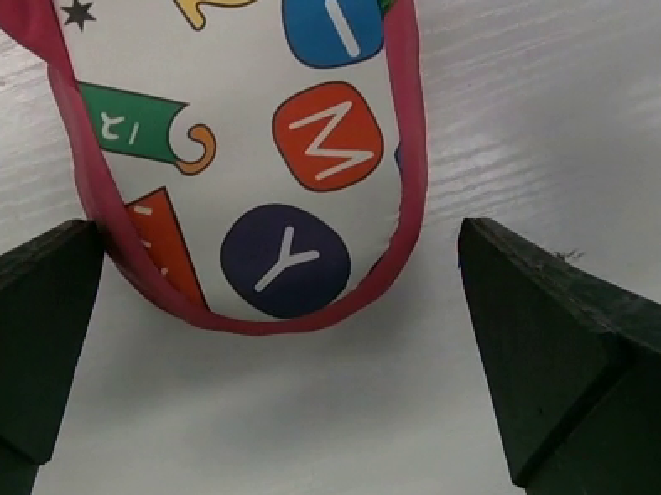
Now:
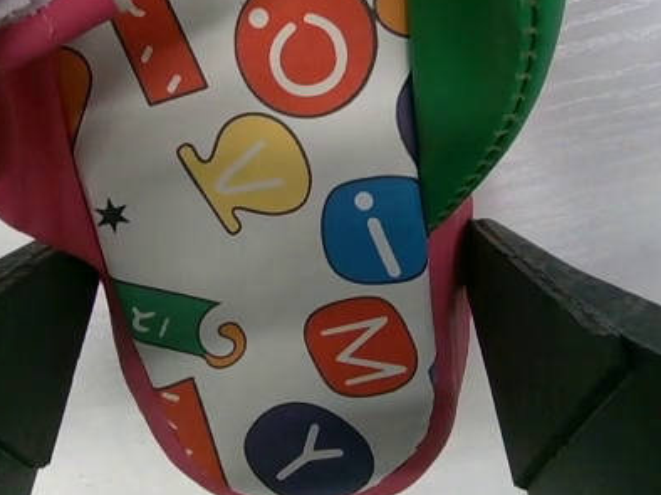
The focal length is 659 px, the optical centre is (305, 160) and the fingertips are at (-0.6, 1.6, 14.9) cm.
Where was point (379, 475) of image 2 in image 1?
[357, 277]
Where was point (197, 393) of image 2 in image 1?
[169, 204]
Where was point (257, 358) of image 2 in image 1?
[228, 160]
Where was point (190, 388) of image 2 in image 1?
[162, 199]
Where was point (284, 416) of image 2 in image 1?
[258, 221]
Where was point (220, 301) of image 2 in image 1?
[189, 101]
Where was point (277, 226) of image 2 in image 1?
[240, 18]
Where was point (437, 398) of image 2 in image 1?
[405, 182]
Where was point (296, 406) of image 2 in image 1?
[269, 209]
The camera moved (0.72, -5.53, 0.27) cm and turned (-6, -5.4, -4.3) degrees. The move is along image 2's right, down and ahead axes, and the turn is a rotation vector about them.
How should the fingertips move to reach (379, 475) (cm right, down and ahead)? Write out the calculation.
Match in image 1: (357, 277)
Lens distortion: small
With the camera's turn undone = (357, 277) rotated by (6, 5.4, 4.3) degrees = (413, 214)
Shift in y = 214 − 475 = -261 px
Pixels from centre = 214 − 160 = 54 px
Depth = (focal length × move down − pixels from centre × move ahead) / shift = (659 × (-5.53) − 54 × 0.27) / (-261) = (-3644.27 − 14.58) / (-261) = -3658.85 / (-261) = 14.0 cm
Right of the camera = (x − centre x) × depth / focal length = (379 − 305) × 14.0 / 659 = 1.6 cm
Down from the camera = (y − centre y) × depth / focal length = (475 − 160) × 14.0 / 659 = 6.7 cm
Offset = (right, down, depth) − fingertips = (1.6, 6.7, 14.0) − (-0.6, 1.6, 14.9) = (2.2, 5.1, -0.9) cm
Between the fingers? no
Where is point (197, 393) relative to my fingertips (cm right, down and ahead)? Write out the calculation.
Match in image 1: (169, 204)
Lens distortion: small
With the camera's turn undone = (169, 204) rotated by (6, 5.4, 4.3) degrees = (232, 127)
Shift in y = 127 − 393 = -266 px
Pixels from centre = 127 − 160 = -33 px
Depth = (focal length × move down − pixels from centre × move ahead) / shift = (659 × (-5.53) − (-33) × 0.27) / (-266) = (-3644.27 − (-8.91)) / (-266) = -3635.36 / (-266) = 13.7 cm
Right of the camera = (x − centre x) × depth / focal length = (197 − 305) × 13.7 / 659 = -2.2 cm
Down from the camera = (y − centre y) × depth / focal length = (393 − 160) × 13.7 / 659 = 4.8 cm
Offset = (right, down, depth) − fingertips = (-2.2, 4.8, 13.7) − (-0.6, 1.6, 14.9) = (-1.6, 3.2, -1.2) cm
Between the fingers? maybe
